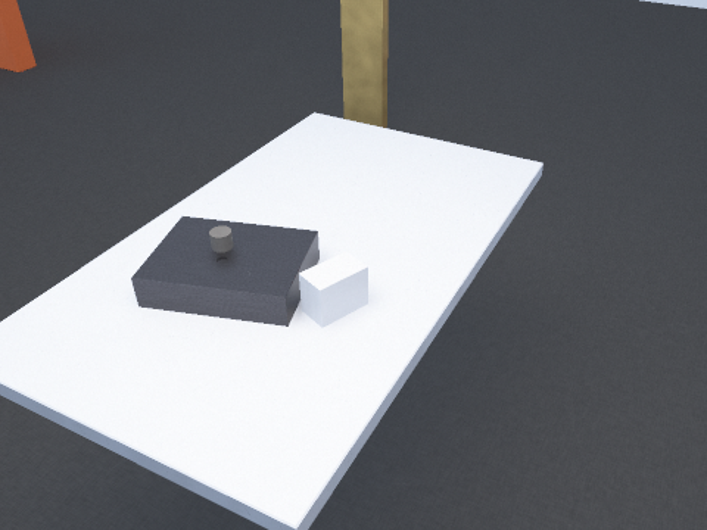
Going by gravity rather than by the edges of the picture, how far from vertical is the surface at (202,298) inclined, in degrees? 0
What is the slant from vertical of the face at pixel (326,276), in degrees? 89
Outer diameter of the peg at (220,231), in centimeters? 3
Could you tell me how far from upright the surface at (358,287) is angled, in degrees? 0
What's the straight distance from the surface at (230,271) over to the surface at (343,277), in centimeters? 16
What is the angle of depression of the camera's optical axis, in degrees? 36
